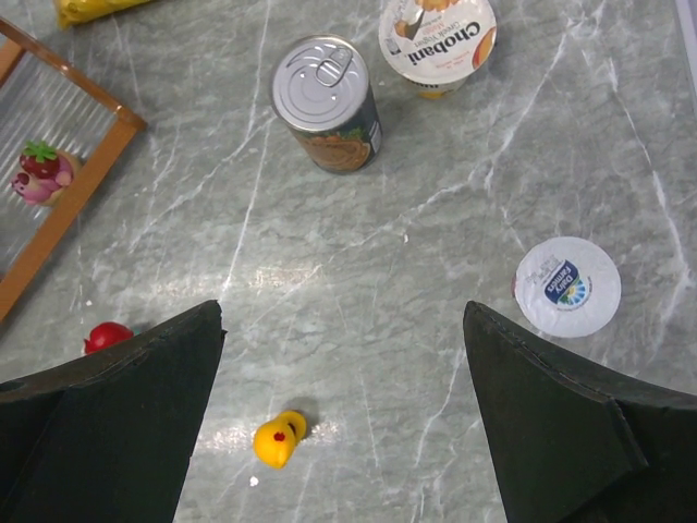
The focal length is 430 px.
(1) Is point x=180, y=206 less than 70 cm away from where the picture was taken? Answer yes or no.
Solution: Yes.
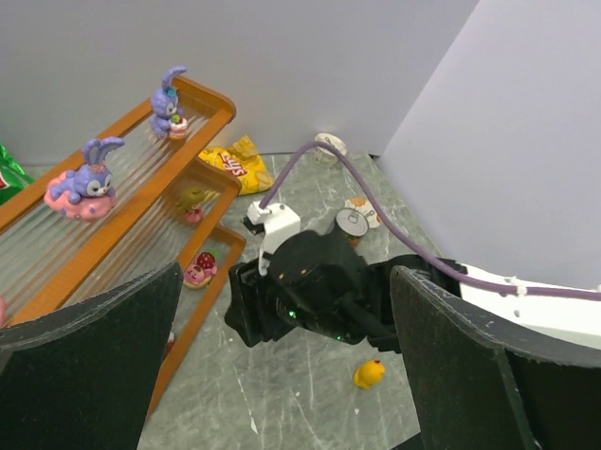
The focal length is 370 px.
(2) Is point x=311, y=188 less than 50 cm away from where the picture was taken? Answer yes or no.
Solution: No.
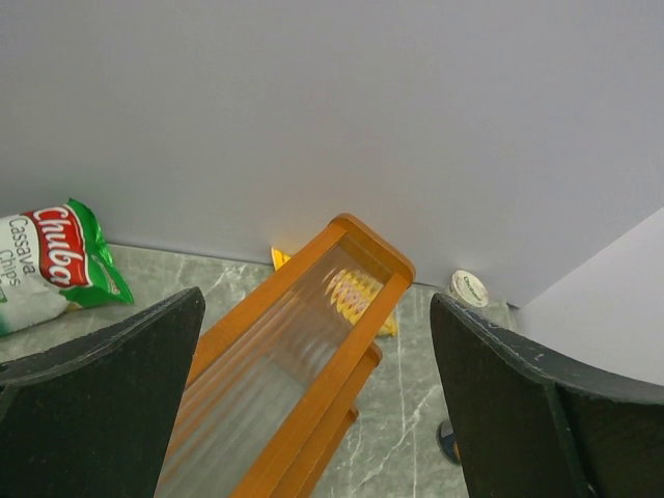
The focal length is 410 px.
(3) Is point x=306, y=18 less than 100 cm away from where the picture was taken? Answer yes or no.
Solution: Yes.
